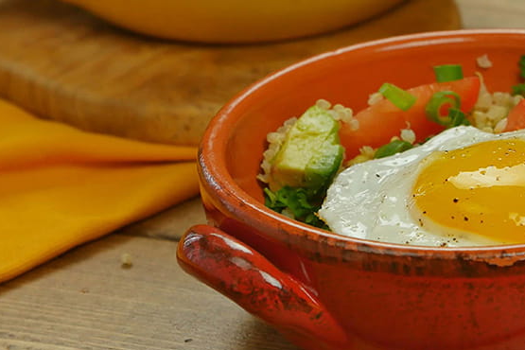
Next, the distance between the bowl rim located at column 486, row 255 and the green herb garnish located at column 296, row 203.
=> roughly 10.1 centimeters
From this vantage point, how far off is the orange terracotta bowl located at column 481, row 286?
=> roughly 38.4 centimeters
how far between the avocado slice located at column 308, row 152 and the orange terracotta bowl located at column 481, row 286
=> roughly 10.2 centimeters
The avocado slice located at column 308, row 152: how wide?
=> roughly 1.9 centimeters
